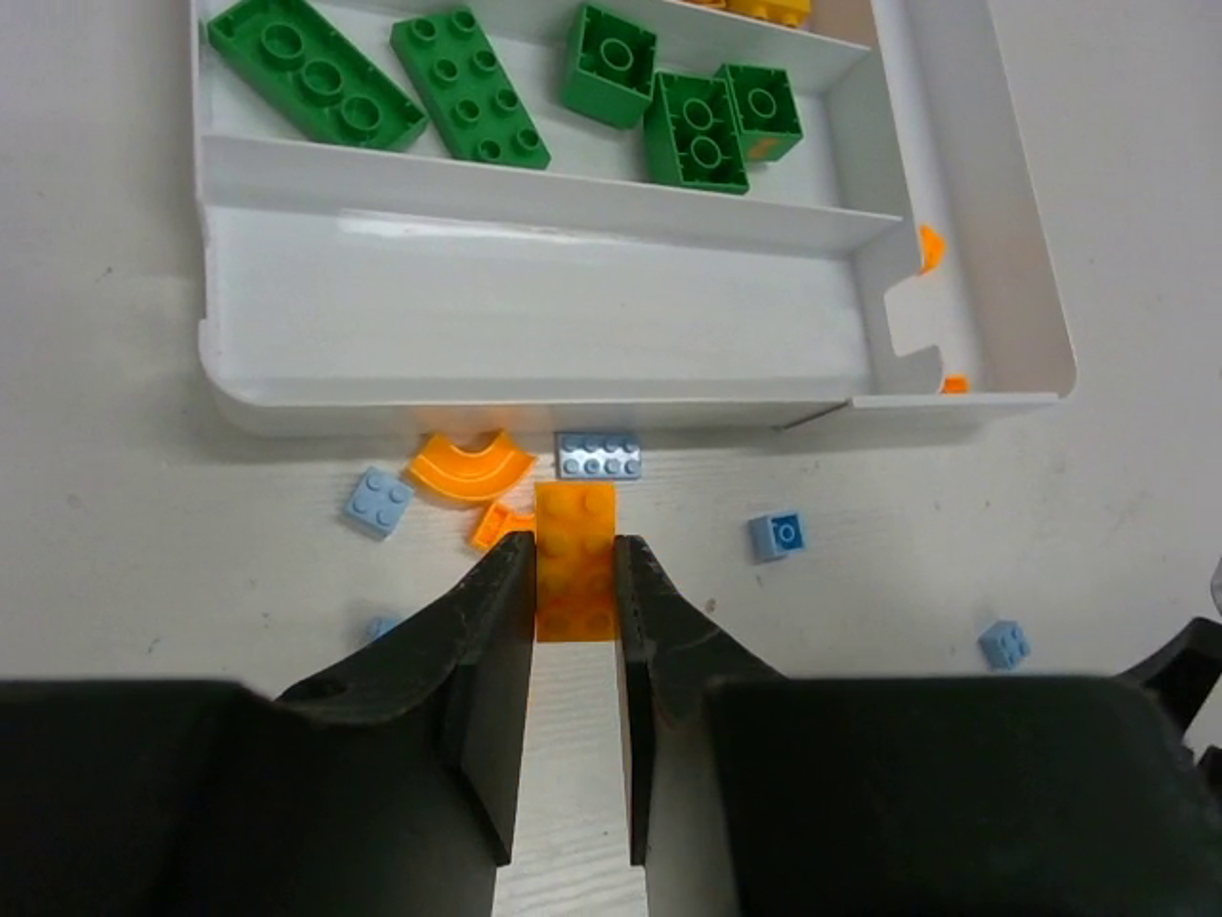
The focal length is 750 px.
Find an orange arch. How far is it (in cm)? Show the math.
Location: (461, 476)
Endpoints: (407, 470), (531, 466)
Apparent size = √((531 - 407)² + (470 - 466)²) = 124 px
True size ≈ 4.1 cm
Depth = focal length · true size / apparent size = 750 · 4.1 / 124 = 24.8 cm
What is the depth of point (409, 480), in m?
0.244
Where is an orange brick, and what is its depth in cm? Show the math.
Location: (575, 514)
Endpoints: (575, 481), (577, 640)
Apparent size = √((577 - 575)² + (640 - 481)²) = 159 px
True size ≈ 3.2 cm
Depth = focal length · true size / apparent size = 750 · 3.2 / 159 = 15.1 cm
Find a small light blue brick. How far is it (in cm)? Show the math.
Location: (379, 501)
Endpoints: (365, 527), (394, 474)
Apparent size = √((394 - 365)² + (527 - 474)²) = 60 px
True size ≈ 1.9 cm
Depth = focal length · true size / apparent size = 750 · 1.9 / 60 = 23.8 cm
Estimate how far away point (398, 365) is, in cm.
24.8
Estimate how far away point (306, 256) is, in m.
0.242
